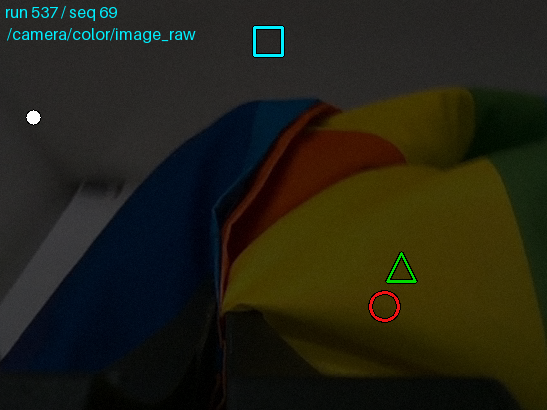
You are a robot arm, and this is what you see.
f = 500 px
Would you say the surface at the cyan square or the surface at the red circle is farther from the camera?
The surface at the cyan square
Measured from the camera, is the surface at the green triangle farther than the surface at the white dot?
No
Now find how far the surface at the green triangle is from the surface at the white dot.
About 101.6 cm
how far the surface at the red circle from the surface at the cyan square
About 56.4 cm
